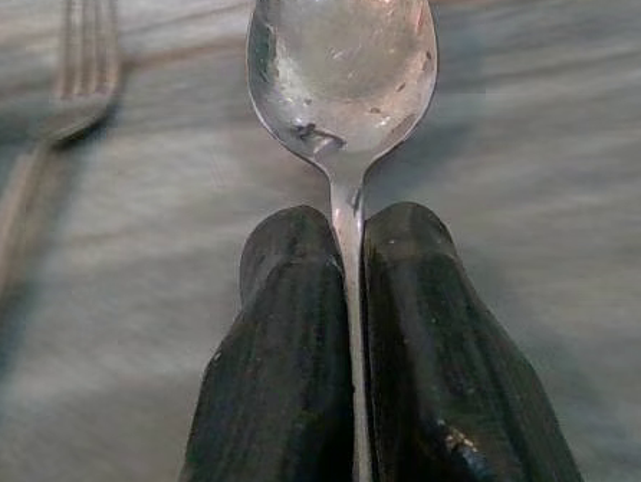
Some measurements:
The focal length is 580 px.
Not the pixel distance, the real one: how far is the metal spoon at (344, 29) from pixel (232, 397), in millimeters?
87mm.
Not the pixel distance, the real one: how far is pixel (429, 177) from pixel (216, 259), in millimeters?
44mm.
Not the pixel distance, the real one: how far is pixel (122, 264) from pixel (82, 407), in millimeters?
30mm.
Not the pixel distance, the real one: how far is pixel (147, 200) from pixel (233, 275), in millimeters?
32mm.
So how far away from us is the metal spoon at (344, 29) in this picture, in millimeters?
121mm.
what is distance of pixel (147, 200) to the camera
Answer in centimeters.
12.7cm.
